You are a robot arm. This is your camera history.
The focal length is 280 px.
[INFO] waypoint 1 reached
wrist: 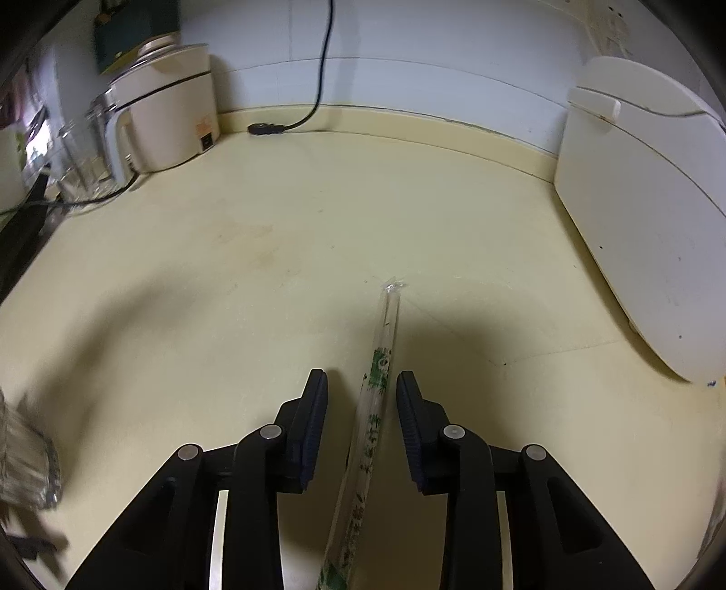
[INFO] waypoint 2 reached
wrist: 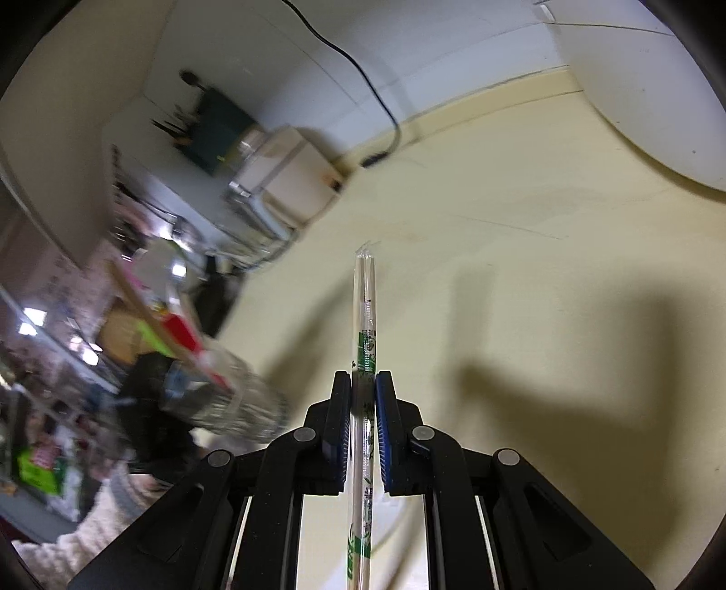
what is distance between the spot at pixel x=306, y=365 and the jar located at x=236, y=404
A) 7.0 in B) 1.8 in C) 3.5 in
C
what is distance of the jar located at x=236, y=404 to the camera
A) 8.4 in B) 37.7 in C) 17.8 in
A
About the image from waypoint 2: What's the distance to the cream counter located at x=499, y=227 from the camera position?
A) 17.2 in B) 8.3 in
B
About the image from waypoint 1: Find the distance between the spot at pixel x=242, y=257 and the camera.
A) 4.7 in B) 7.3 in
B
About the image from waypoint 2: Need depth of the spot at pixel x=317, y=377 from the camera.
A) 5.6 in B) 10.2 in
B
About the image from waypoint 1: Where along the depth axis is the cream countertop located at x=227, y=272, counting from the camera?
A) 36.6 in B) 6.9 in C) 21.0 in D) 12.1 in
B
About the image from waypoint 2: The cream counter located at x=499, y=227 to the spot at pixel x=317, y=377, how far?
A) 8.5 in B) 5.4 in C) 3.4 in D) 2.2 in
A
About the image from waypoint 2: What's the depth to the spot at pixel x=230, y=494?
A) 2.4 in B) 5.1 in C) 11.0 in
A
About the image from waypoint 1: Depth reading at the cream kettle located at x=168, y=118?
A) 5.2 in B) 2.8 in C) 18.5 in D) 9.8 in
D
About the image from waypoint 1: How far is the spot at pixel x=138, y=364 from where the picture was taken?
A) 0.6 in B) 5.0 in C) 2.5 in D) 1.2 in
B
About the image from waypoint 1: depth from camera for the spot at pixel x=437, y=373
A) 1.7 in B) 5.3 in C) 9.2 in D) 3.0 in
B
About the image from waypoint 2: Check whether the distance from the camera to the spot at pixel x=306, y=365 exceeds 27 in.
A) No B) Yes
A
